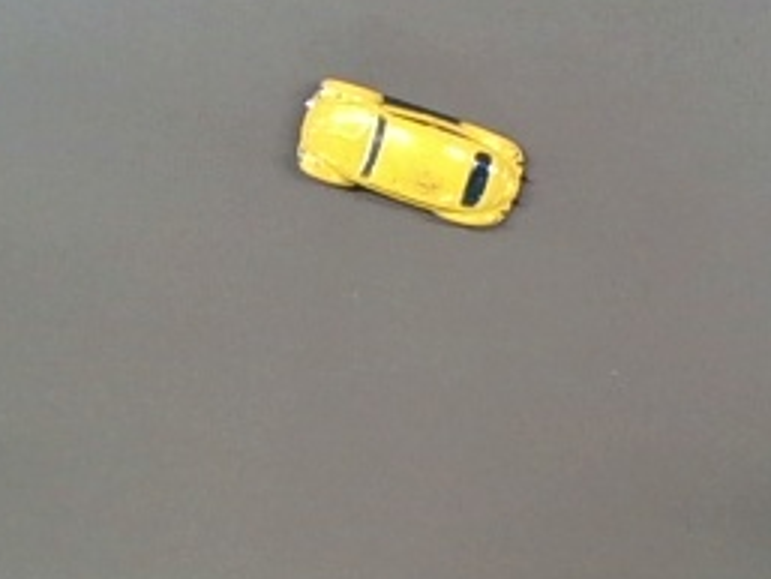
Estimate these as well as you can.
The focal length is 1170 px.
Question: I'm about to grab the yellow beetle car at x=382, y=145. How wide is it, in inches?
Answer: 1.8 inches

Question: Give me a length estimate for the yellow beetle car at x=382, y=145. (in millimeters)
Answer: 106 millimeters

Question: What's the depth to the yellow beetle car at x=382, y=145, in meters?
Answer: 0.538 meters

